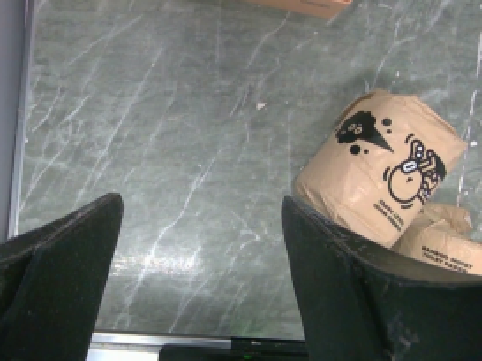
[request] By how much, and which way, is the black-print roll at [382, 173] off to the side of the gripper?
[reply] Right by 14.1 cm.
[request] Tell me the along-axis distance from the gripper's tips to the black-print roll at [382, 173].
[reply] Roughly 9.2 cm.
